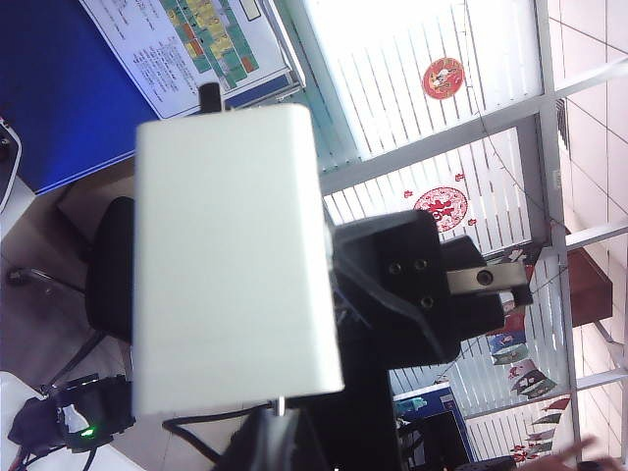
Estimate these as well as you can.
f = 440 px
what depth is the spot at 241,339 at Around 0.08 meters
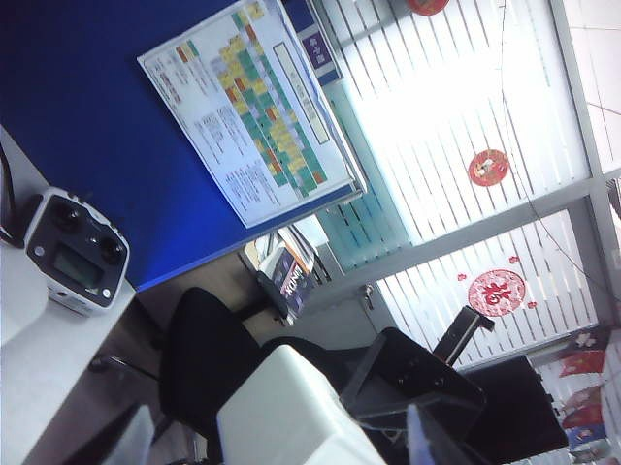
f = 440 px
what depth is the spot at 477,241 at Around 2.06 meters
